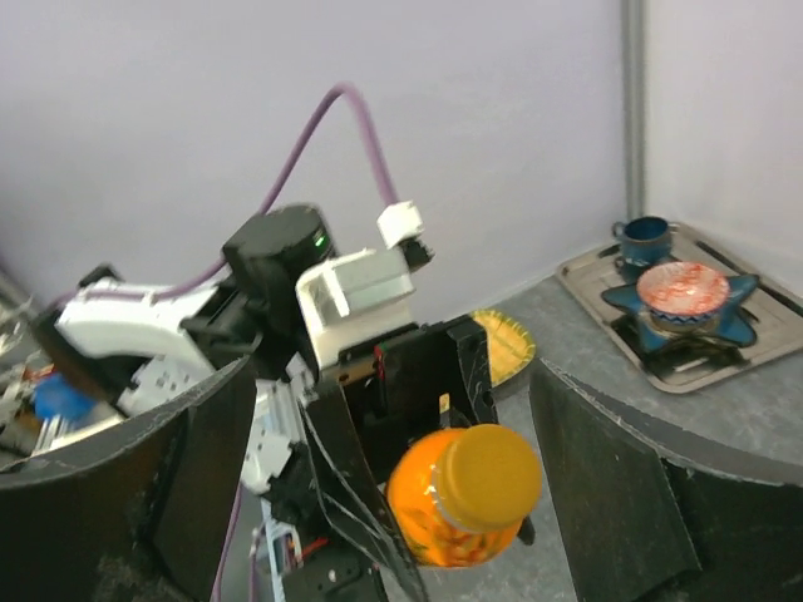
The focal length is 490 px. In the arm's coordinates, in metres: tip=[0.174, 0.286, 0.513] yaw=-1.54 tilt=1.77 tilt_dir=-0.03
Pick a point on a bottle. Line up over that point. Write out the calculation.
Bottle: at (464, 488)
Spot straight below the gripper: (448, 495)
Gap right in the picture ≈ 0.008 m
Gap up in the picture ≈ -0.001 m
Picture right, in the arm's axes = (cos(yaw), sin(yaw)) = (cos(-1.54), sin(-1.54)) = (0.031, -1.000)
Picture up, in the arm's axes = (-sin(yaw), cos(yaw)) = (1.000, 0.031)
Move = gap right · picture right + gap up · picture up = 0.008 · (0.031, -1.000) + (-0.001) · (1.000, 0.031) = (-0.001, -0.008) m
New position = tip + move = (0.174, 0.286) + (-0.001, -0.008) = (0.173, 0.278) m
Distance to move = √((-0.001)² + (-0.008)²) = 0.008 m
Lined up to begin with (within 0.02 m)? 0.008 < 0.02, so yes
